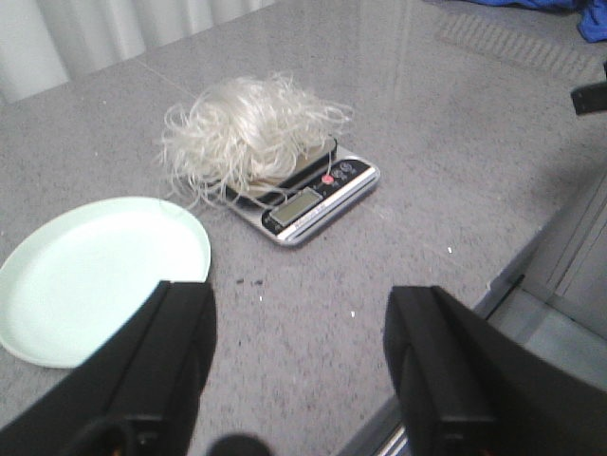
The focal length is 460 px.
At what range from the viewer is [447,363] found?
87 millimetres

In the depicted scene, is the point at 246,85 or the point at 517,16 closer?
the point at 246,85

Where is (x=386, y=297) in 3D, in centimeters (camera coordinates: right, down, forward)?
(7.1, 7.8, 40.2)

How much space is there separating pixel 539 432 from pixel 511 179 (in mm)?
485

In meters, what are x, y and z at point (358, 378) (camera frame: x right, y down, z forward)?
(0.040, 0.129, 0.351)

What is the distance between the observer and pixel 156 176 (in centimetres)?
53.2

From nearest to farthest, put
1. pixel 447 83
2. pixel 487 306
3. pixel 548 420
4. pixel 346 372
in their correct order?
pixel 548 420, pixel 346 372, pixel 487 306, pixel 447 83

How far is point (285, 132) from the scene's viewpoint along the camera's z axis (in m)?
0.45

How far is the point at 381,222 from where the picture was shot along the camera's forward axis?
467 mm

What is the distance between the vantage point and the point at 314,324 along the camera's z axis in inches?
15.17

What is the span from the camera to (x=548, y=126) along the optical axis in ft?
1.89

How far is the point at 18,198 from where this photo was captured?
512 mm

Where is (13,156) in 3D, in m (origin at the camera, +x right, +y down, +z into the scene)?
(-0.351, -0.061, 0.568)

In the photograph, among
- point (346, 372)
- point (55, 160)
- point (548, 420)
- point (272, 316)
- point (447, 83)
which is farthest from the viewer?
point (447, 83)

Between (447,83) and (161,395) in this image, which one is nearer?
(161,395)

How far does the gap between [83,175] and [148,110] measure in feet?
0.46

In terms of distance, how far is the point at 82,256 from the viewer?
44.2 centimetres

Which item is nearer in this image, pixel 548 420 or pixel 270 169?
pixel 548 420

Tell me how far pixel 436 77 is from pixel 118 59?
0.50 metres

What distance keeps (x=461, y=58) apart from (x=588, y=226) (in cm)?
68.7

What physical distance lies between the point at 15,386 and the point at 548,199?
0.51 metres

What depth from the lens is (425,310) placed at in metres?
0.10

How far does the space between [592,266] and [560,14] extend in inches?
27.04
